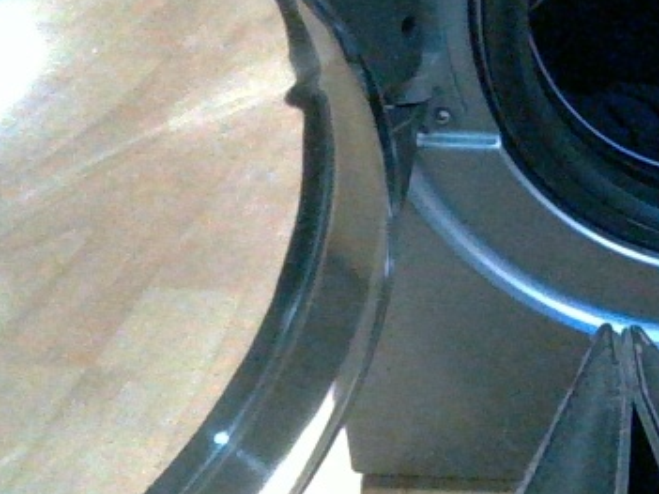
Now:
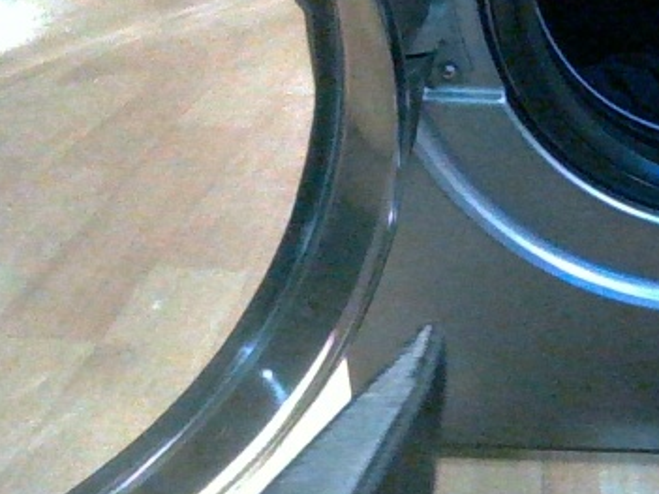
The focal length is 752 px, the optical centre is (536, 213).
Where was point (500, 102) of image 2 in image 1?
[495, 147]
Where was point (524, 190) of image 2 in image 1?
[521, 233]
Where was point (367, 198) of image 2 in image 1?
[358, 262]
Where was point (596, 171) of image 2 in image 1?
[593, 214]
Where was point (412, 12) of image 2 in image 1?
[403, 65]
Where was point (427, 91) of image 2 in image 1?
[420, 136]
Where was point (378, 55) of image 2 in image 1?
[368, 133]
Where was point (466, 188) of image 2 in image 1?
[461, 232]
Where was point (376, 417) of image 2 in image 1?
on the gripper
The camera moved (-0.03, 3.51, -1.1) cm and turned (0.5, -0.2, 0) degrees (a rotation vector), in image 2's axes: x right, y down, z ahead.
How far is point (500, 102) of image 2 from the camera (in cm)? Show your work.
Match in image 1: (495, 147)
Lens distortion: small
Corrected for the turn = (495, 147) rotated by (-0.5, 0.2, 0) degrees = (498, 154)
Shift in y = 154 - 102 = 52 px
Pixels from centre = 154 - 213 = -59 px
Depth = (focal length · move down - pixels from centre · move ahead) / shift = (752 · 3.51 - (-59) · (-1.1)) / 52 = (2639.52 - 64.9) / 52 = 2574.62 / 52 = 49.5 cm
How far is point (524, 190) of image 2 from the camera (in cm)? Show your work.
Match in image 1: (521, 233)
Lens distortion: small
Corrected for the turn = (521, 233) rotated by (-0.5, 0.2, 0) degrees = (524, 240)
Shift in y = 240 - 190 = 50 px
Pixels from centre = 240 - 213 = 27 px
Depth = (focal length · move down - pixels from centre · move ahead) / shift = (752 · 3.51 - 27 · (-1.1)) / 50 = (2639.52 - (-29.7)) / 50 = 2669.22 / 50 = 53.4 cm
